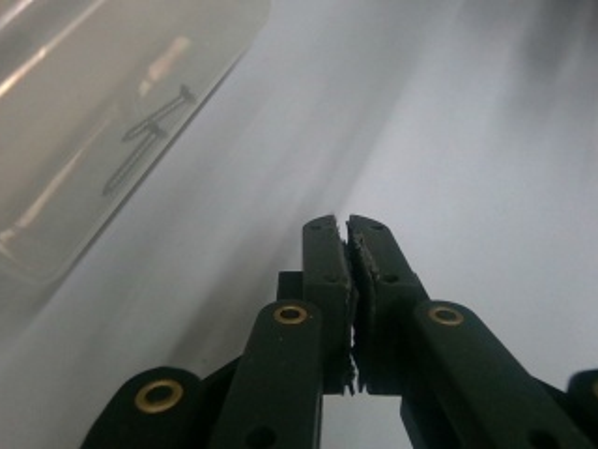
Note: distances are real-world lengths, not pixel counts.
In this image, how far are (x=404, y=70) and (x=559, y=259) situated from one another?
0.103 metres

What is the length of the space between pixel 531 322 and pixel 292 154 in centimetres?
10.6

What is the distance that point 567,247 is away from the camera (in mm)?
157

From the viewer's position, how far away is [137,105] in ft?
0.503

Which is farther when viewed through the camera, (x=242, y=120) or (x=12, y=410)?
(x=242, y=120)

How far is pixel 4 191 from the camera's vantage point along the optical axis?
0.132m

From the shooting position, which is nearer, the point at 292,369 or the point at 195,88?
the point at 292,369

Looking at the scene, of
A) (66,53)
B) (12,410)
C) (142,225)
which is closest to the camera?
(12,410)

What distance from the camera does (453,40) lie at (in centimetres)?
19.5

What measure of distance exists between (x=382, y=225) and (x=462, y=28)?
15.2 centimetres

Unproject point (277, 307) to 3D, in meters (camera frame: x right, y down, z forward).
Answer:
(-0.004, 0.015, 0.073)

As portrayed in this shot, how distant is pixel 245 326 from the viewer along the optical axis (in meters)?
0.128

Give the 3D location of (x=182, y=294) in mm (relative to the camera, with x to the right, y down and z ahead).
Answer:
(-37, 22, 129)

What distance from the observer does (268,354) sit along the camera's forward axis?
0.061m

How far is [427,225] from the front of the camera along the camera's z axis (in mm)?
152

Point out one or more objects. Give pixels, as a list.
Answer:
- clear drawer (51, 120)

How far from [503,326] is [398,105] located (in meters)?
0.097

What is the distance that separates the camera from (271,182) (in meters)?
0.149
